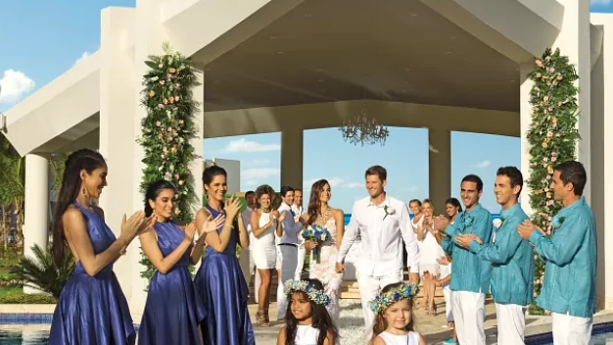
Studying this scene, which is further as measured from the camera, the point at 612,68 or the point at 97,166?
the point at 612,68

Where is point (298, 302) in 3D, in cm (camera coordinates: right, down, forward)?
(-4, 66, 506)

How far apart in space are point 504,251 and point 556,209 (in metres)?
6.55

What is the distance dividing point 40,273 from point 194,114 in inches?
125

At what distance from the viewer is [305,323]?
5056 millimetres

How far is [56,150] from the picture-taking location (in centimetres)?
1710

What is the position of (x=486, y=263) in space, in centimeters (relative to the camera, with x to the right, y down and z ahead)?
(129, 65, 698)

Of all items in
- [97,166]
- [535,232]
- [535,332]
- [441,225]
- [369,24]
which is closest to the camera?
[97,166]

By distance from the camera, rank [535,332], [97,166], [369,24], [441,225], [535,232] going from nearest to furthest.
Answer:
[97,166] → [535,232] → [441,225] → [535,332] → [369,24]

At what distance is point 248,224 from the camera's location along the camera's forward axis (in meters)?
11.9

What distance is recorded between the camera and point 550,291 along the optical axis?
18.8 ft

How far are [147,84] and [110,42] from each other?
4.77 feet

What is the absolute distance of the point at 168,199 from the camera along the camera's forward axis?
5717mm

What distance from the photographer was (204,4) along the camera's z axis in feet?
40.0

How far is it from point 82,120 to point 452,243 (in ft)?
32.6

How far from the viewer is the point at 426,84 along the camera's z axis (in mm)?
19186

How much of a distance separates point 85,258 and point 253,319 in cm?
811

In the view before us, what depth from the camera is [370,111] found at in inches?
892

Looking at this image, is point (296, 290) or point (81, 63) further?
point (81, 63)

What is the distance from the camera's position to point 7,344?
1150 cm

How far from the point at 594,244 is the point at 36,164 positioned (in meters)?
13.3

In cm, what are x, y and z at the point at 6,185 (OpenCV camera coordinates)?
(-987, 42, 3267)

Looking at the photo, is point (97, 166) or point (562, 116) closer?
point (97, 166)
